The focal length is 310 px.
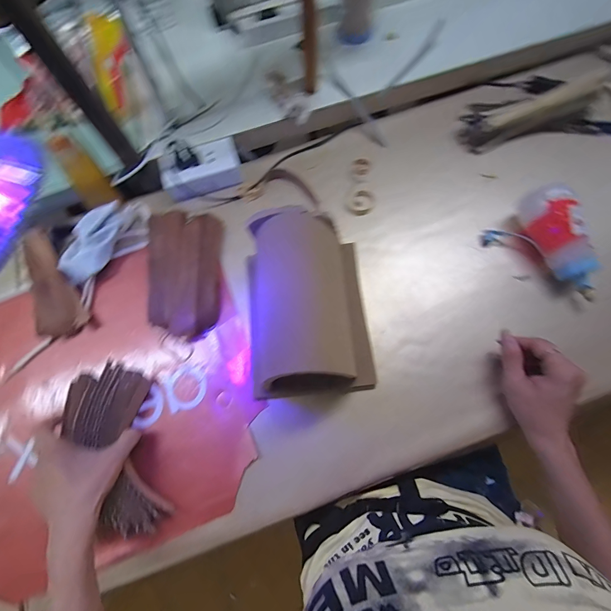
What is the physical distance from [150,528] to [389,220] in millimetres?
518

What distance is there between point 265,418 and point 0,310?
45.1 centimetres

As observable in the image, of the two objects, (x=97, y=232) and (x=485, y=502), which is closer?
(x=485, y=502)

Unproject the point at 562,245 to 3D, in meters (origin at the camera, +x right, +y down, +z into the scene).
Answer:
(0.333, -0.078, 0.404)

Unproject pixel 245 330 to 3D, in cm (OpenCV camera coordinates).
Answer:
(-8.4, 3.5, 43.6)

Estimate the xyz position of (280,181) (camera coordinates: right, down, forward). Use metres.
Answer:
(-0.042, -0.203, 0.511)

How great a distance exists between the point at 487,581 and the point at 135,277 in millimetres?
525

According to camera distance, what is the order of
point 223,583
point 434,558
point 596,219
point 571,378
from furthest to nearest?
point 223,583, point 596,219, point 571,378, point 434,558

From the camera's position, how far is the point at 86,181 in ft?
1.601

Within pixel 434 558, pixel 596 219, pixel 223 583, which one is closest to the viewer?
pixel 434 558

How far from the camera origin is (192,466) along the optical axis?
0.384 meters

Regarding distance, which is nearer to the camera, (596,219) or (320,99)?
(320,99)

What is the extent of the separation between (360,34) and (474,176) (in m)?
0.346

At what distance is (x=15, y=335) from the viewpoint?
0.472 metres

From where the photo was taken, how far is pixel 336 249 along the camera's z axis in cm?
42.9

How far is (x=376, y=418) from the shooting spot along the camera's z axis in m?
0.389

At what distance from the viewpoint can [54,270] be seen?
17.97 inches

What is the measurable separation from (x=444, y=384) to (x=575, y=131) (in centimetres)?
48.3

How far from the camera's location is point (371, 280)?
1.481ft

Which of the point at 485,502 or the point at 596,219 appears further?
the point at 596,219

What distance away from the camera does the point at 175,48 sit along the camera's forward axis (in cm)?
62.0

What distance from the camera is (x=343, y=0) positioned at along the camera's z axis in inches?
21.23

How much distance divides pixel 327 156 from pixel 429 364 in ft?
1.204
